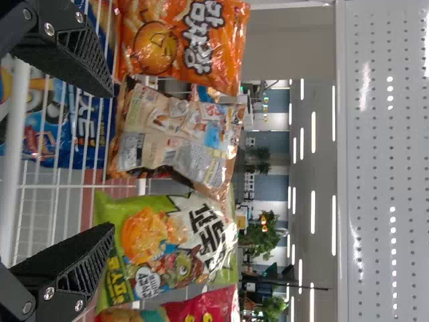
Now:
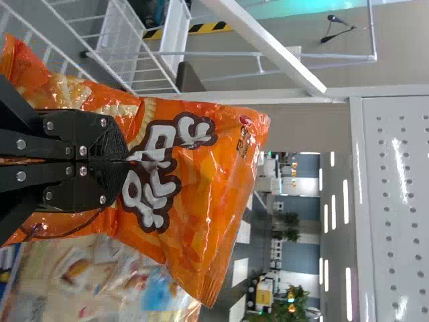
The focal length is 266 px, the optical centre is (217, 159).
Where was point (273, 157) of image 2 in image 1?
[245, 93]
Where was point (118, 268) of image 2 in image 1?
[187, 119]
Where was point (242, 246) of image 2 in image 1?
hidden
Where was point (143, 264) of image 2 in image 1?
[202, 118]
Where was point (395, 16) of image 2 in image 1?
out of view
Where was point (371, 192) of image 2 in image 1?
[346, 69]
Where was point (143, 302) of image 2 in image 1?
[205, 139]
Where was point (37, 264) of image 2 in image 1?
[134, 116]
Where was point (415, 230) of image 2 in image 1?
[372, 90]
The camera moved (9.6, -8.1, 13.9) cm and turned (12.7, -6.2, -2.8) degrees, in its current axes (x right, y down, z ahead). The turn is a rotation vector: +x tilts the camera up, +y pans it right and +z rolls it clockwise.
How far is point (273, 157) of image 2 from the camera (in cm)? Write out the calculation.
Same point in image 1: (245, 93)
Lens distortion: small
With the camera's turn undone = (245, 93) rotated by (-12.7, 6.2, 2.8) degrees = (275, 155)
Shift in x = 275 - 273 = 2 px, too small to triangulate
Depth ~ 820.6 cm
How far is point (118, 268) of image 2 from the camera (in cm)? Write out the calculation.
Same point in image 1: (187, 119)
Lens distortion: small
With the camera's turn undone = (187, 119) rotated by (-12.7, 6.2, 2.8) degrees = (217, 178)
Shift in x = 217 - 118 = 99 px
Pixels from centre = 217 - 217 = 0 px
Depth = (focal length * move right - pixels from centre * move ahead) / shift = (266 * 9.6 - 0 * 13.9) / 99 = (2553.6 - 0) / 99 = 2553.6 / 99 = 25.8 cm
